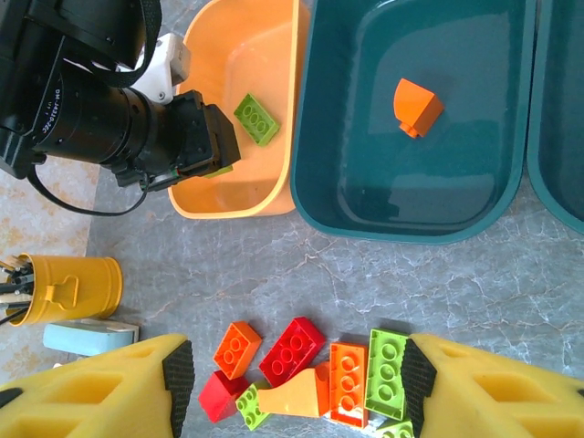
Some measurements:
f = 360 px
**What does the arm have to do, in the gripper's frame, to bring its fingertips to the orange wedge lego near (303, 397)?
A. right 0.6 cm, down 19.5 cm and forward 13.3 cm B. right 0.6 cm, up 19.5 cm and forward 13.3 cm**
A

**How far is it, along the gripper's heading, from the fingertips to the red lego near (301, 341)?
A. 25.4 cm B. 16.9 cm**
B

**what's the side-to-side gap from the fingers to the red lego near (301, 341)**
Right 0.5 cm

